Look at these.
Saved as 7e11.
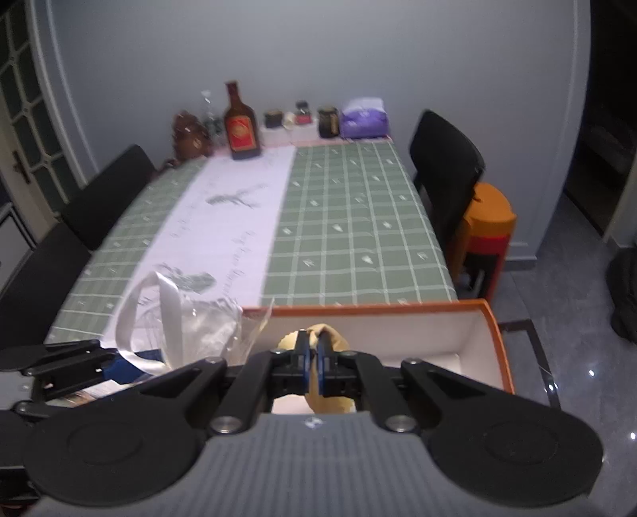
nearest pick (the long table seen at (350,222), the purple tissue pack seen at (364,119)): long table
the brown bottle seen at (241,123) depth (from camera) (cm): 78.4
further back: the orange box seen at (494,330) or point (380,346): point (380,346)
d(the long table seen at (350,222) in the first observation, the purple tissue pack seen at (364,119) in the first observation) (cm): 46.7
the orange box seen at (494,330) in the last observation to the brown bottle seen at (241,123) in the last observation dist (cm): 81.9
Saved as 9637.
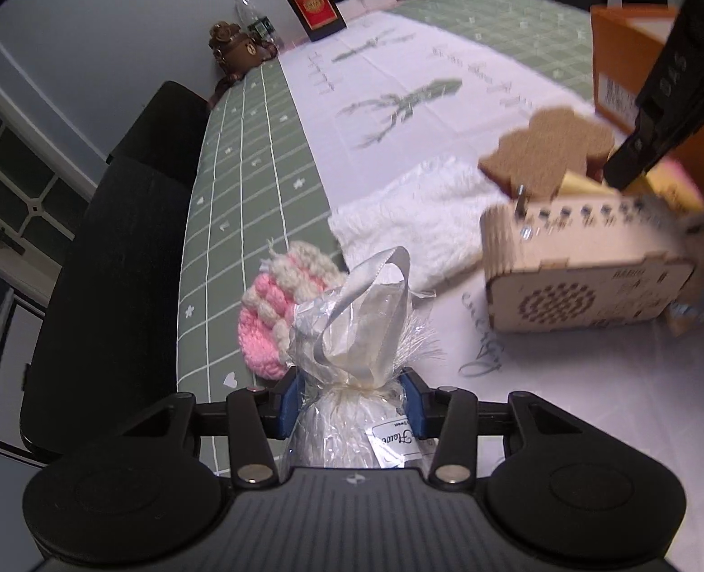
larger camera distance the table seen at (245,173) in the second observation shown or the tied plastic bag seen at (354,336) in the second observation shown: table
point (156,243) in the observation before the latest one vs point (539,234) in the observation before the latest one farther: point (539,234) in the observation before the latest one
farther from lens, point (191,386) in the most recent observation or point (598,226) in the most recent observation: point (191,386) in the most recent observation
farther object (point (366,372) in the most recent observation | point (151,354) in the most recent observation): point (151,354) in the most recent observation
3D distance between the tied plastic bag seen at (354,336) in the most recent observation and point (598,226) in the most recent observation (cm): 12.1
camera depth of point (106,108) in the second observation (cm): 72.1
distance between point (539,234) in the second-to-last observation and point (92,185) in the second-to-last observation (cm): 188.5
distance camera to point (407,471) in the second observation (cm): 5.9
